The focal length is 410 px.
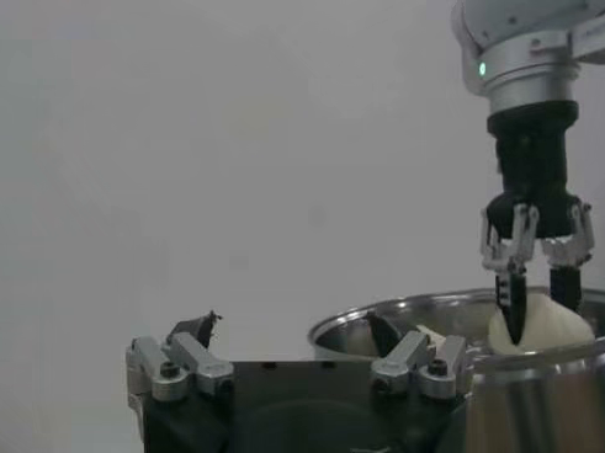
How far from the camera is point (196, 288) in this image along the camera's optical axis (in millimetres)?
694

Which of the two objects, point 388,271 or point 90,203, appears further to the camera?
point 388,271

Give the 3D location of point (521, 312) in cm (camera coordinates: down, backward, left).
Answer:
(6.4, -31.6, -16.4)

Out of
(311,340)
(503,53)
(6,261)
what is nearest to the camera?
(503,53)

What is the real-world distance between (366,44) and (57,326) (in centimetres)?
73.4

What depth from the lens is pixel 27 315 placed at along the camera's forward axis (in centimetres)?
64.8

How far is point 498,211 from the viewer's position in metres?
0.323

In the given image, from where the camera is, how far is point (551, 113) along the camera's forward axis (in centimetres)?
31.2

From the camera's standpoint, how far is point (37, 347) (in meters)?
0.651

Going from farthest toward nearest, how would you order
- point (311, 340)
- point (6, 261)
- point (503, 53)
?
1. point (6, 261)
2. point (311, 340)
3. point (503, 53)

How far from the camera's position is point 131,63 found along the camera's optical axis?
66.9 centimetres

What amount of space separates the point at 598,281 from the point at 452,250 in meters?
0.299

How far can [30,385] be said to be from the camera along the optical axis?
0.650 metres

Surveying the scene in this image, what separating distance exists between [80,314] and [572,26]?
0.735 meters

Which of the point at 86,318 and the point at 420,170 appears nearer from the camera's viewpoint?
the point at 86,318

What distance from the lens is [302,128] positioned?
2.365 ft

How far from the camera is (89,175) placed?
26.00 inches

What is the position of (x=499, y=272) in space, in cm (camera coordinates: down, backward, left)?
(3.5, -31.4, -14.6)

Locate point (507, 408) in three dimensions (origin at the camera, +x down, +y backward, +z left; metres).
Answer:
(0.117, -0.269, -0.131)

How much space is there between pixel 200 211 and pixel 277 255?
0.156m

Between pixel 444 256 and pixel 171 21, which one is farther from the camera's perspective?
pixel 444 256

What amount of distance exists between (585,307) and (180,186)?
57.7 cm

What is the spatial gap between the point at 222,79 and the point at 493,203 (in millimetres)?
523
